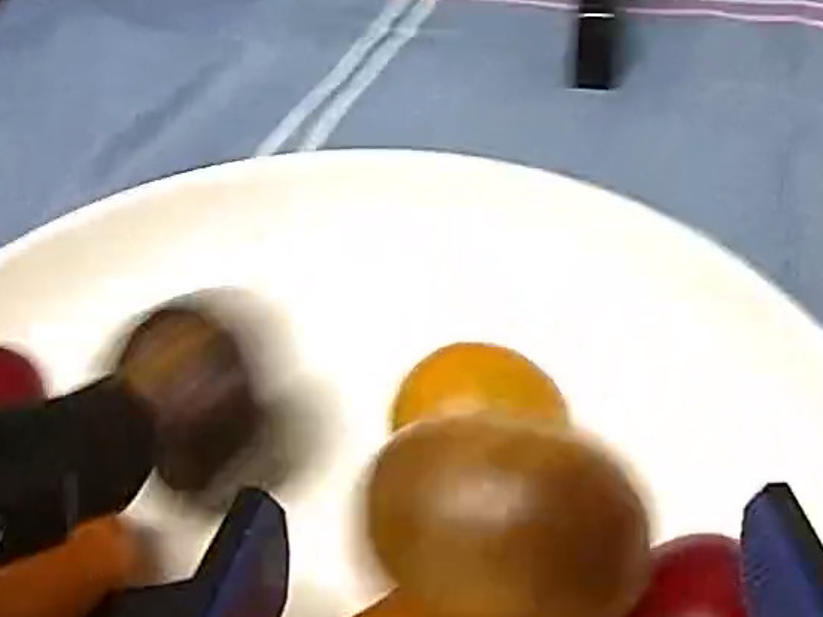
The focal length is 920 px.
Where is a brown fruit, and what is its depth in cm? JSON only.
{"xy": [510, 525], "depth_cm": 12.5}
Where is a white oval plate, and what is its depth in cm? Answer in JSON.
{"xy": [659, 356], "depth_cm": 21.0}
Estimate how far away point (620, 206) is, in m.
0.223
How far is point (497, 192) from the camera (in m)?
0.235
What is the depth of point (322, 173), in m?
0.242
